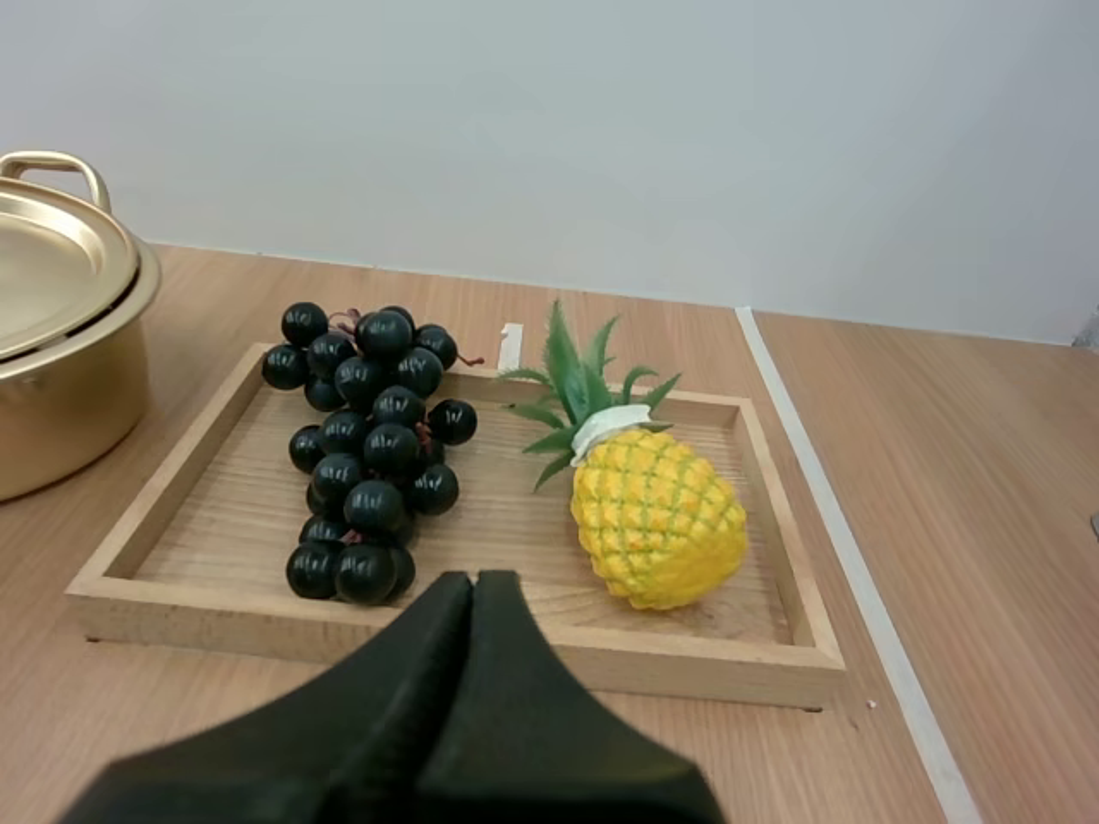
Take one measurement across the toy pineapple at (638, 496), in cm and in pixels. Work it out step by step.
True size ≈ 13.2 cm
Endpoints: (550, 315), (690, 602)
Size in the image = √((690 - 550)² + (602 - 315)²) = 319 px
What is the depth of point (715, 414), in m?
0.347
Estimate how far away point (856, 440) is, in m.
0.373
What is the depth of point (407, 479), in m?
0.255
